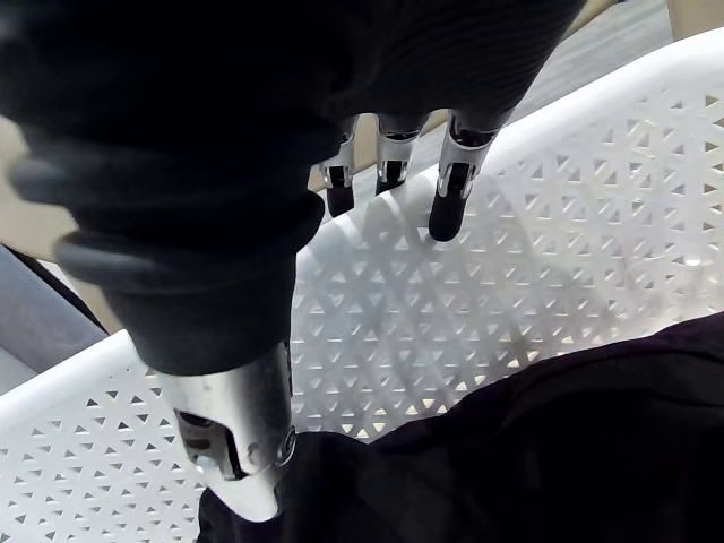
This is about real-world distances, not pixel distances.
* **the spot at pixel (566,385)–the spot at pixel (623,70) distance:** 135 mm
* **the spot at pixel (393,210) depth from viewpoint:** 150 mm
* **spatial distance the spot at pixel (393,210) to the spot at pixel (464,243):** 40 mm
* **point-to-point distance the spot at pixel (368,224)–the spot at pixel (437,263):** 41 mm
